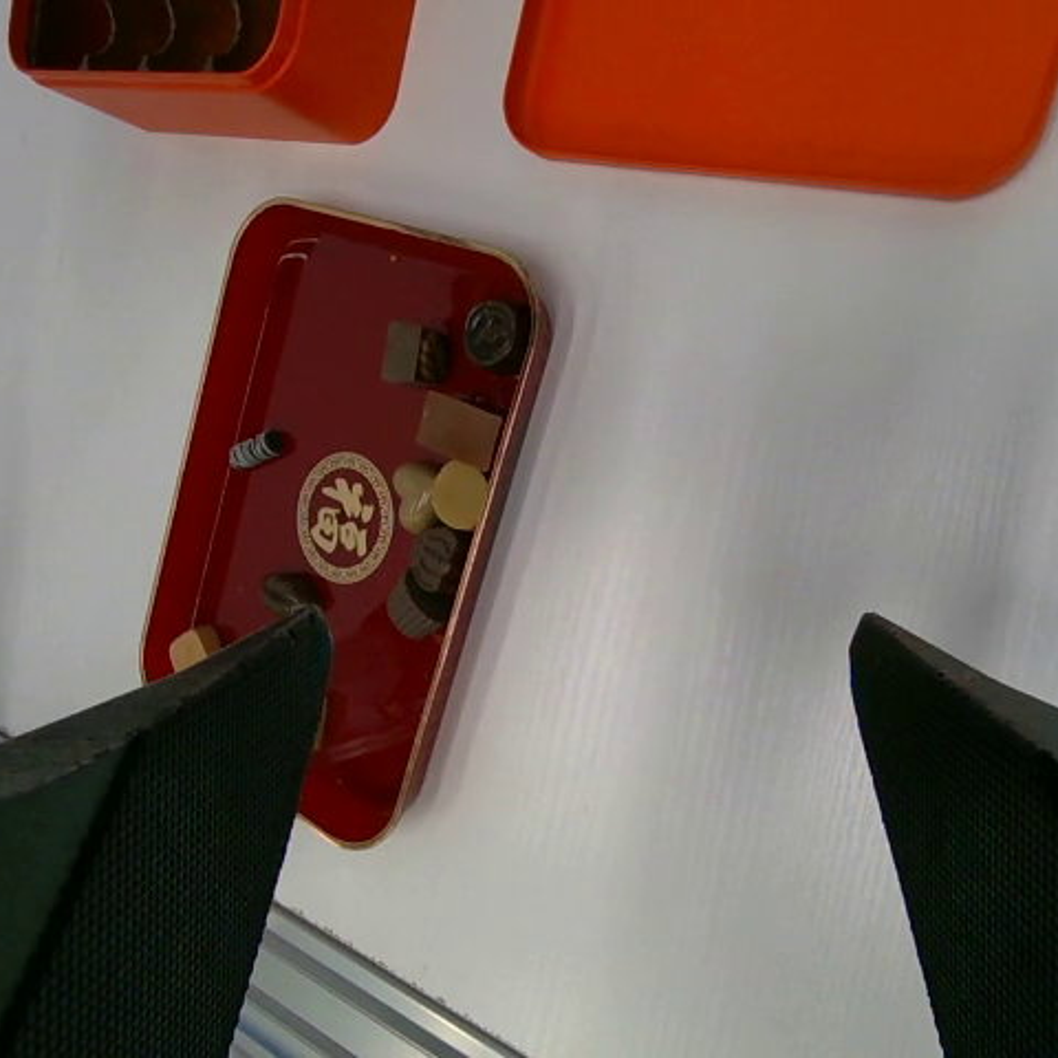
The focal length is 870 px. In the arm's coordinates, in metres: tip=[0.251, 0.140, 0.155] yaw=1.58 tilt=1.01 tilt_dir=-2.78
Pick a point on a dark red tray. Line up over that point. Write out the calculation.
Dark red tray: pixel (318, 285)
Going straight down, the gripper lands at: (810, 603)
Gap right in the picture ≈ -0.211 m
Gap up in the picture ≈ 0.132 m
Picture right, in the arm's axes = (cos(yaw), sin(yaw)) = (cos(1.58), sin(1.58)) = (-0.009, 1.000)
Picture up, in the arm's axes = (-sin(yaw), cos(yaw)) = (-1.000, -0.009)
Move = gap right * picture right + gap up * picture up = -0.211 * (-0.009, 1.000) + 0.132 * (-1.000, -0.009) = (-0.130, -0.212) m
Target = tip + move = (0.251, 0.140) + (-0.130, -0.212) = (0.121, -0.072) m
Length of the move = sqrt((-0.130)^2 + (-0.212)^2) = 0.249 m
Already lined up (within 0.02 m)? 0.249 >= 0.02, so no
